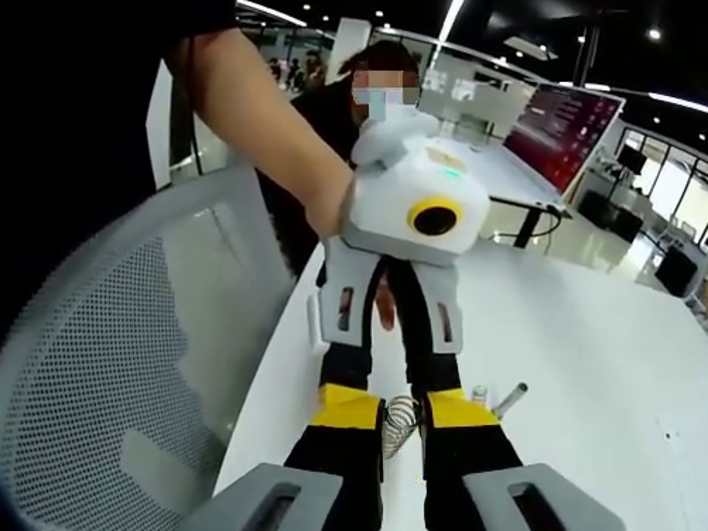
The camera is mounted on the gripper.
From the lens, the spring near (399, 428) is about 11.1 cm away.
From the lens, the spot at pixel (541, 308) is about 43.8 cm away.
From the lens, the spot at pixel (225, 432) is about 23.8 cm away.
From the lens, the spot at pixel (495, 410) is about 26.5 cm away.
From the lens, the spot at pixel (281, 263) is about 38.3 cm away.
